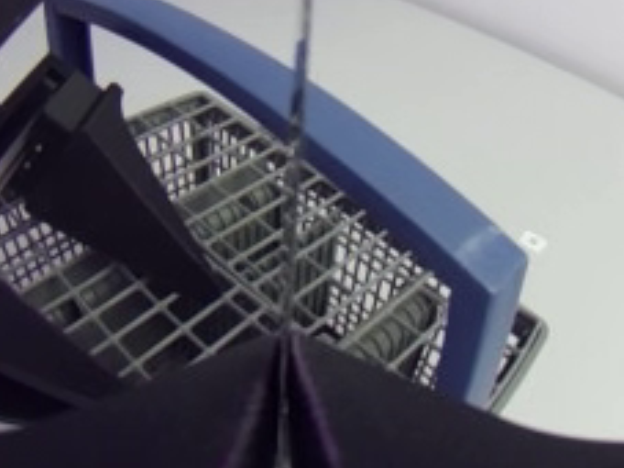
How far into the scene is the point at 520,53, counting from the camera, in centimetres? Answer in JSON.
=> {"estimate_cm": 63.0}
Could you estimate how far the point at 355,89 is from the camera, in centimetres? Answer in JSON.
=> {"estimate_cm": 55.6}
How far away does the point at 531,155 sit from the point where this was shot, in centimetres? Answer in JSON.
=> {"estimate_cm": 50.3}
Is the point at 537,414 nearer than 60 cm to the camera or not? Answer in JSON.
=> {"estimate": true}
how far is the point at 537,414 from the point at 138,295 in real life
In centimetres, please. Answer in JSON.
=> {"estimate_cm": 23.6}
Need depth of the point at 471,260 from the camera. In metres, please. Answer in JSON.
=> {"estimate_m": 0.132}
